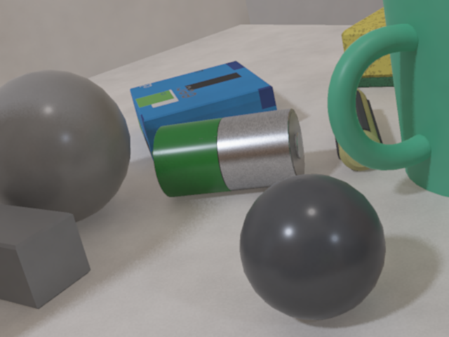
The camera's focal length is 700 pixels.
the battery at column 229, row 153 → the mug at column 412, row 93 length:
3.1 inches
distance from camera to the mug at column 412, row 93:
10.2 inches
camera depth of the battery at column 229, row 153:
11.6 inches
